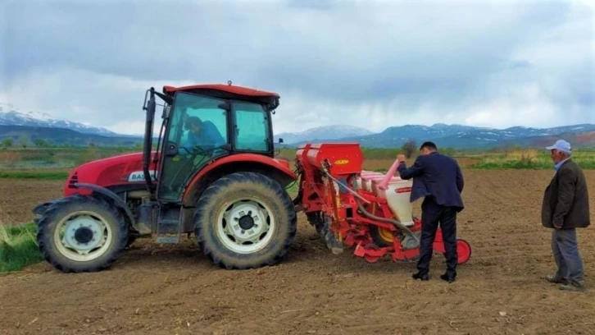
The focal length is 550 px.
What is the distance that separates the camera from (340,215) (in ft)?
21.7

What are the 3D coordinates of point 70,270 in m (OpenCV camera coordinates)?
(-2.70, 1.23, 6.57)

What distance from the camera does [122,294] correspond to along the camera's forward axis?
5656 mm

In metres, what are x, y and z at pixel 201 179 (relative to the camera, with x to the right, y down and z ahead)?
(-1.21, 0.15, 6.93)

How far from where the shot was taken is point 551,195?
6031 millimetres

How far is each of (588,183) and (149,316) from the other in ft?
63.9

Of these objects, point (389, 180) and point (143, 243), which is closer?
point (389, 180)

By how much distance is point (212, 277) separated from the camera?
627cm

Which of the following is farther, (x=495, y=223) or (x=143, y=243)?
(x=495, y=223)

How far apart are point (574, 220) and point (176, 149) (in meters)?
4.65

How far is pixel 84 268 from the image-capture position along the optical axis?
658 cm

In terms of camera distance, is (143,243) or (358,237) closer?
(358,237)

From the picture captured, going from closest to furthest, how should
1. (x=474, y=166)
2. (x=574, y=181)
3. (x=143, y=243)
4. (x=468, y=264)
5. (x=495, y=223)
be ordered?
(x=574, y=181) < (x=468, y=264) < (x=143, y=243) < (x=495, y=223) < (x=474, y=166)

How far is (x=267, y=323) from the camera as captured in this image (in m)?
4.76

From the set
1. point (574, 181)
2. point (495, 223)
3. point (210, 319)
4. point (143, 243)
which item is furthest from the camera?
point (495, 223)

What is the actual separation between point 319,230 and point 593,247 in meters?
3.91

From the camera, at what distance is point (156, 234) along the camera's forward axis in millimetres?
6918

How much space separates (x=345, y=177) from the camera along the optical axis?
6855 millimetres

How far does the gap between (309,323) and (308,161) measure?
10.0 ft

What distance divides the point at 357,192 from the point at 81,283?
3.36 metres

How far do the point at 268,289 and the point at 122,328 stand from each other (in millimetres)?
1640

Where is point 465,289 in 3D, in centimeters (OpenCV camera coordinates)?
(172, 125, 566)

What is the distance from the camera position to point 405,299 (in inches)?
210
